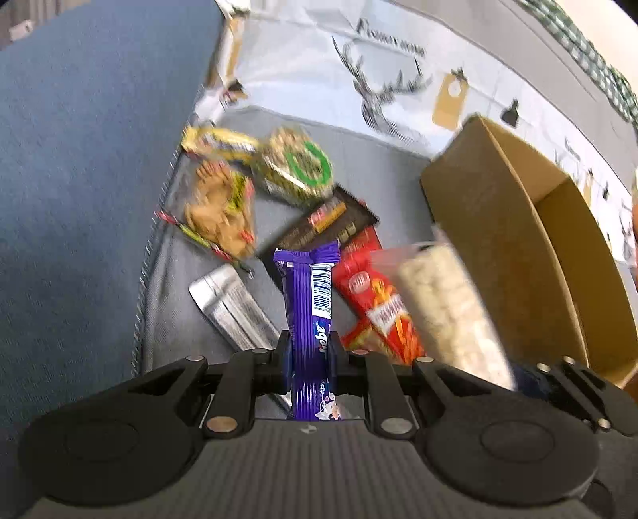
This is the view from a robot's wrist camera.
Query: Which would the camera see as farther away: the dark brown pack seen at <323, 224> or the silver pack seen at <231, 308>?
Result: The dark brown pack.
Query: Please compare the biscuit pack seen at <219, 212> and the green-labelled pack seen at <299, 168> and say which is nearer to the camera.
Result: The biscuit pack.
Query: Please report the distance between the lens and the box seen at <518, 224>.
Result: 22.4cm.
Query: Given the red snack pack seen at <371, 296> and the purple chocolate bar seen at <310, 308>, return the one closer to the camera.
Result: The purple chocolate bar.
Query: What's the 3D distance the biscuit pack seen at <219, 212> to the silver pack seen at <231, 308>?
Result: 7.5cm.
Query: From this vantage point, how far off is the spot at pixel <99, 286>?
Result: 10.0cm.
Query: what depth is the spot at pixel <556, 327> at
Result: 17.7cm.
